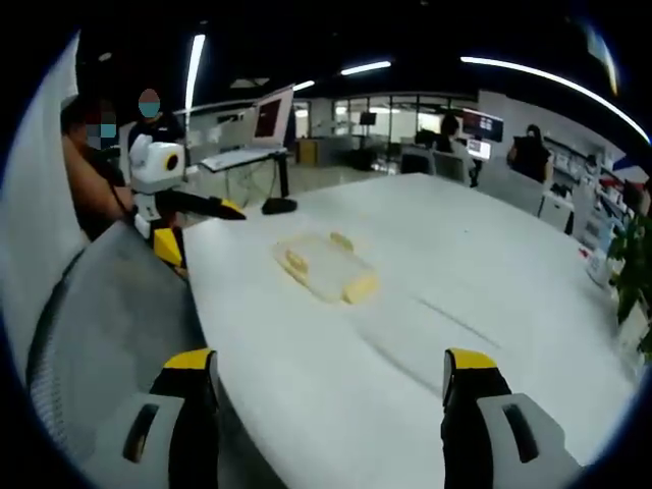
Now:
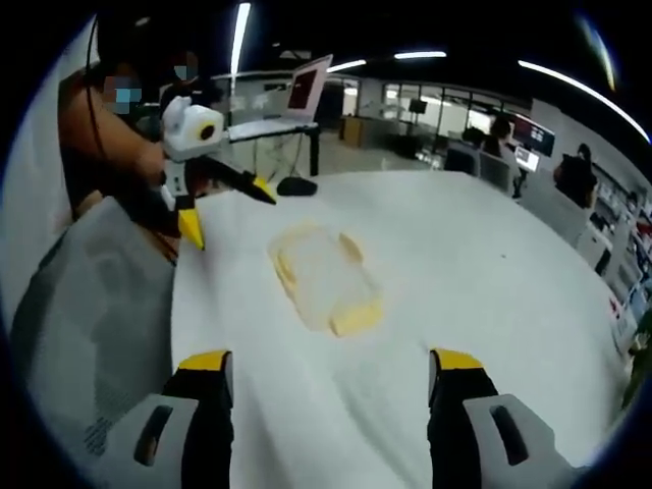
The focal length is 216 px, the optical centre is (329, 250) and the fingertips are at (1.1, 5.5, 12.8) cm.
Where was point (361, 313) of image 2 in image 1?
[363, 286]
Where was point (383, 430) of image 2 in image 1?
[406, 360]
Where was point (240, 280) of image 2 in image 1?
[254, 278]
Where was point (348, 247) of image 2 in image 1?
[340, 241]
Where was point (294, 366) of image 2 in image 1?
[322, 330]
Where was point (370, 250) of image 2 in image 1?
[358, 241]
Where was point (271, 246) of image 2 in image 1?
[272, 250]
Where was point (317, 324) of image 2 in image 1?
[331, 298]
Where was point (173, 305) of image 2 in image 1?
[197, 305]
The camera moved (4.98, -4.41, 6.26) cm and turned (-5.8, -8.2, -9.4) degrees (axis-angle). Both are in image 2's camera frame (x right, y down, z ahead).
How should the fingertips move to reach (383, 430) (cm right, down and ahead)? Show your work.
Same point in image 1: (406, 360)
Lens distortion: too large to triangulate
Estimated depth ≈ 13.9 cm
Right of the camera ≈ 4.9 cm
Down from the camera ≈ 16.2 cm
Offset = (right, down, depth) - fingertips = (4.9, 16.2, 13.9) - (1.1, 5.5, 12.8) = (3.8, 10.7, 1.1) cm
Between the fingers? no
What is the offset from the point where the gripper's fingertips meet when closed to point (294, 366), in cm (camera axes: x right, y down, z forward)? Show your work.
Same point in image 1: (322, 330)
Lens distortion: too large to triangulate
Estimated depth ≈ 19.1 cm
Right of the camera ≈ -3.4 cm
Down from the camera ≈ 11.5 cm
Offset = (right, down, depth) - fingertips = (-3.4, 11.5, 19.1) - (1.1, 5.5, 12.8) = (-4.5, 6.0, 6.3) cm
Between the fingers? no
